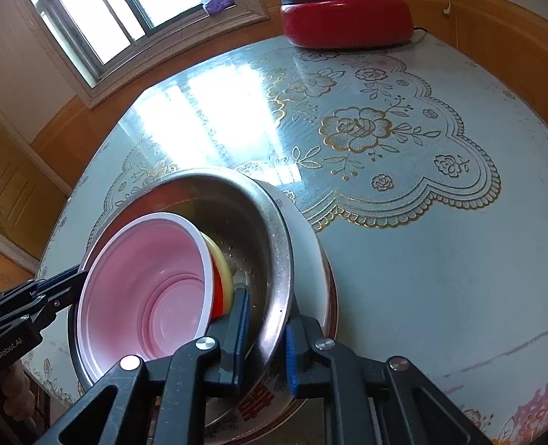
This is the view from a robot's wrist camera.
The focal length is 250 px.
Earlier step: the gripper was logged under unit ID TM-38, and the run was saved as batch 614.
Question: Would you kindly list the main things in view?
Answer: Nested bowls, black gripper, patterned table, red object, window

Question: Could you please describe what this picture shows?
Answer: A black robotic gripper is at a stack of nested bowls, including a pink one inside a shiny metal one, on a table covered with a floral-patterned cloth.

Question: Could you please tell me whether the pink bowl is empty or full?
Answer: The pink bowl is empty.

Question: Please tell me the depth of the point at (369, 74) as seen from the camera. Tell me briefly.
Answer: The point at (369, 74) sits about 331 millimetres away.

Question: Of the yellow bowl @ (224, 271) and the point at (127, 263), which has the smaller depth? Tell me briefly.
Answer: The nearer one is the yellow bowl @ (224, 271).

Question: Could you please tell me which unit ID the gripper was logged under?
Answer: The gripper was logged under unit ID TM-38.

